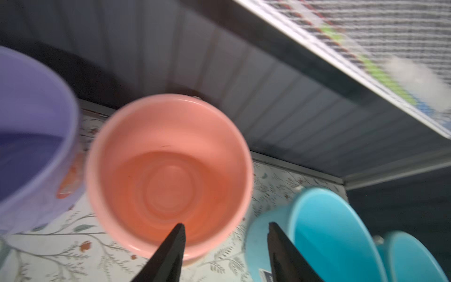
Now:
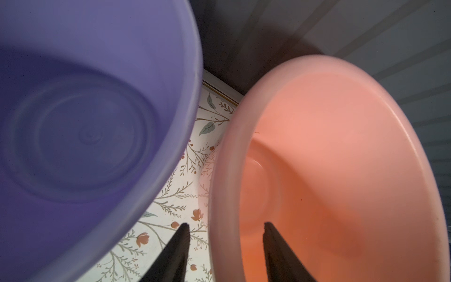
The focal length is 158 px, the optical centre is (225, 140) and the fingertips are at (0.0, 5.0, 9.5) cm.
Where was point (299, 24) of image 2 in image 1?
[165, 75]
